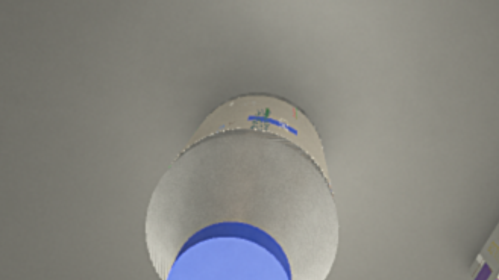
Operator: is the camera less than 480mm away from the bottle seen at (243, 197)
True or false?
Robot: True
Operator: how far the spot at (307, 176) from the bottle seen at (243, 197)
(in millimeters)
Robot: The straight-line distance between the spot at (307, 176) and the bottle seen at (243, 197) is 26mm.
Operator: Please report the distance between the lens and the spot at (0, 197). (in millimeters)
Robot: The spot at (0, 197) lies at roughly 356mm from the camera.
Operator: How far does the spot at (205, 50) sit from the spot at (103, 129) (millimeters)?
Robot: The direct distance between the spot at (103, 129) and the spot at (205, 50) works out to 59mm.
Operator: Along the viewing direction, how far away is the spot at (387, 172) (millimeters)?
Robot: The picture puts the spot at (387, 172) at a depth of 344mm.
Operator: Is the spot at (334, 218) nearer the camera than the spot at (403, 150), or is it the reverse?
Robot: Weighing the spot at (334, 218) against the spot at (403, 150) for camera distance, the nearer is the spot at (334, 218).
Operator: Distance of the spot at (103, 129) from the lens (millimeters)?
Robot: The estimated depth of the spot at (103, 129) from the camera is 348mm.
